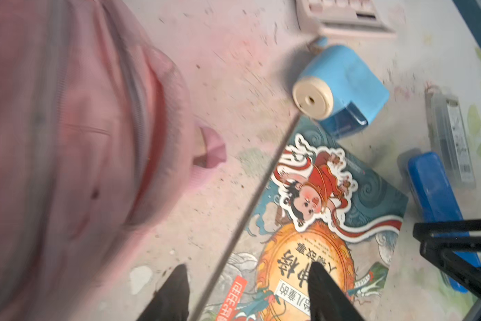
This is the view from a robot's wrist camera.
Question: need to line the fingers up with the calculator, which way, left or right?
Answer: Right

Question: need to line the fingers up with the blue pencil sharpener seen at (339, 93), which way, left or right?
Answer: Right

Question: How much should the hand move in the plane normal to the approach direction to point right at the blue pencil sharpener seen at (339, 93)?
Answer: Right by 3.8 inches, up by 0.8 inches

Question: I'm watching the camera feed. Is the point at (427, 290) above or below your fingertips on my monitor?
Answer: Below

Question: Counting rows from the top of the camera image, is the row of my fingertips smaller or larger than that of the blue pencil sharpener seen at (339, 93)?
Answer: Larger

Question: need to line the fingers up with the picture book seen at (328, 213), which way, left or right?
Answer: Right

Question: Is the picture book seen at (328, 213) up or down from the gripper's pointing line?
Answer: Down

